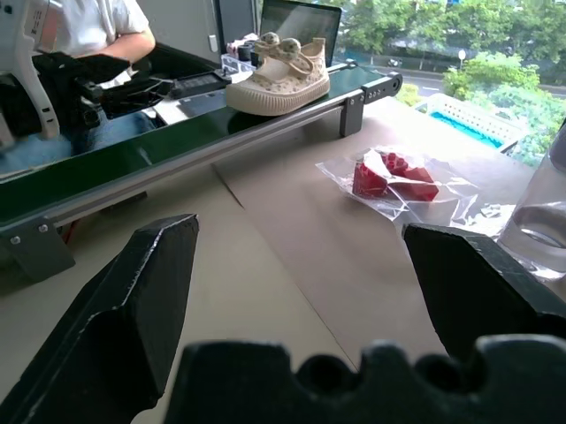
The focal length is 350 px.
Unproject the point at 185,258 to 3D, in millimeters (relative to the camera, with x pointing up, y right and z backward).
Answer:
(-12, -24, -90)

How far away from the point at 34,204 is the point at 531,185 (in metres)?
0.41

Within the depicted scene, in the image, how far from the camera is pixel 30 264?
30.6 centimetres

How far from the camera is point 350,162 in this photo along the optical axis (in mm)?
433

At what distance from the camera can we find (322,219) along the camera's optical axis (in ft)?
1.26

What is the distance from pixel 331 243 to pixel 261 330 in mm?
120

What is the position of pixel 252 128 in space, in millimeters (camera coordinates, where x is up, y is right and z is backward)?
(100, -32, -419)

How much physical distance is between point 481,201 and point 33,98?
455mm

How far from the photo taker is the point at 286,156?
492 millimetres

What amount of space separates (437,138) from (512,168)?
4.38 inches

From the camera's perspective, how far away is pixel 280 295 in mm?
305

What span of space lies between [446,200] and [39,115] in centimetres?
41.2

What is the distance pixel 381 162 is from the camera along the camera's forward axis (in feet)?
1.25

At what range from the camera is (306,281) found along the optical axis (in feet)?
1.04

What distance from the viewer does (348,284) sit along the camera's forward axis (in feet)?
1.02

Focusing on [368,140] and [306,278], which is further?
[368,140]

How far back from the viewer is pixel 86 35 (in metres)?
0.89

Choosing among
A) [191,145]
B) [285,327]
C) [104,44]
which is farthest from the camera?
[104,44]

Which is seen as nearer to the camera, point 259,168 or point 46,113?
point 46,113

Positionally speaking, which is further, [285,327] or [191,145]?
[191,145]

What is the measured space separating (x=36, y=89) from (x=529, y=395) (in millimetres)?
381

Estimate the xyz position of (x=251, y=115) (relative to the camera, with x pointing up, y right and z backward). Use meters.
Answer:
(0.123, -0.035, -0.444)

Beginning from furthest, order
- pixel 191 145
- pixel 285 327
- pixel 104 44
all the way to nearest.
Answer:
pixel 104 44, pixel 191 145, pixel 285 327
